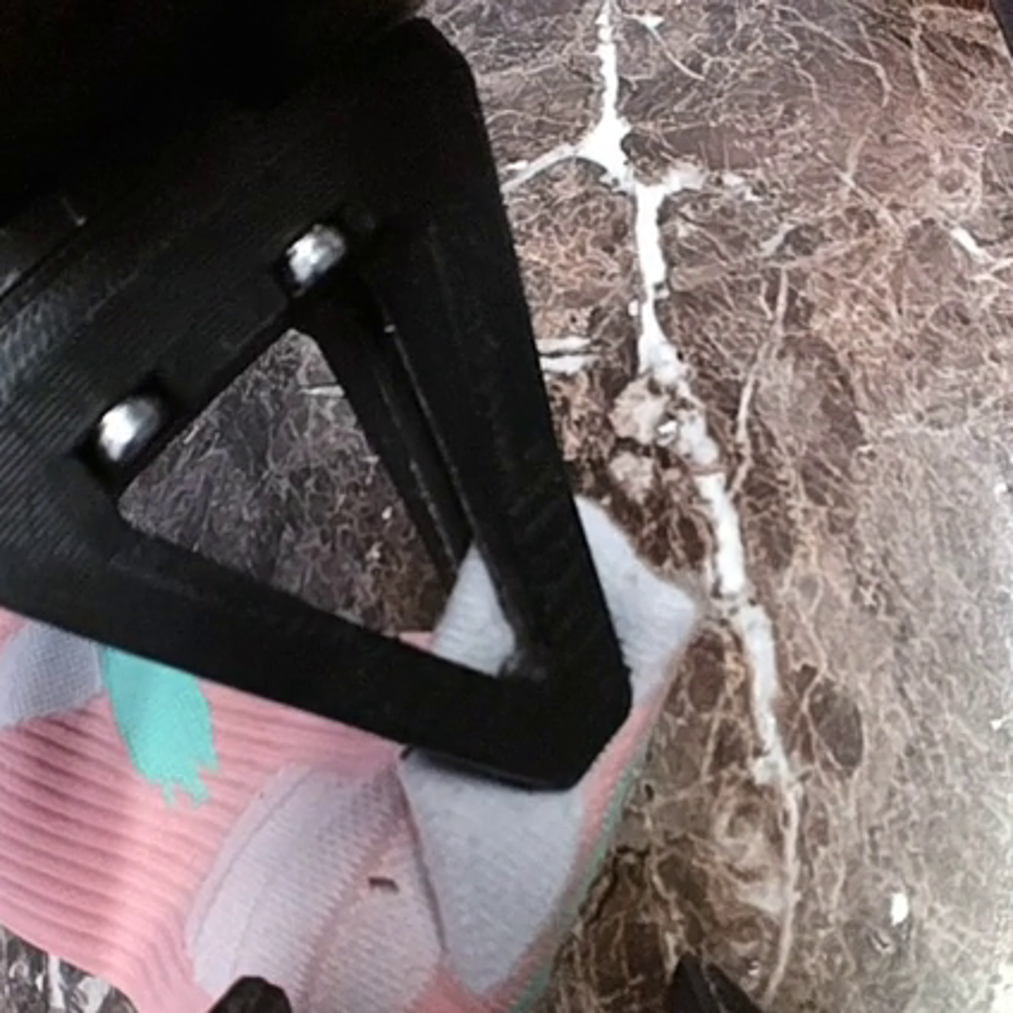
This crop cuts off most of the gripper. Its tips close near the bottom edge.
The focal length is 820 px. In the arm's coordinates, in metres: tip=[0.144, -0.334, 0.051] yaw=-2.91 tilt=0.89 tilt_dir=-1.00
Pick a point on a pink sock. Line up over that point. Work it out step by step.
Pink sock: pixel (180, 835)
Spot straight below the gripper: (478, 1004)
Error right in the image ≈ -0.072 m
Error up in the image ≈ 0.025 m
Image right, in the arm's axes = (cos(yaw), sin(yaw)) = (cos(-2.91), sin(-2.91)) = (-0.973, -0.230)
Image up, in the arm's axes = (-sin(yaw), cos(yaw)) = (0.230, -0.973)
Move = error right × image right + error up × image up = -0.072 × (-0.973, -0.230) + 0.025 × (0.230, -0.973) = (0.076, -0.008) m
Target = tip + move = (0.144, -0.334) + (0.076, -0.008) = (0.220, -0.342) m
Length of the move = √(0.076² + (-0.008)²) = 0.076 m
Lined up before moving (within 0.02 m)? 0.076 ≥ 0.02, so no
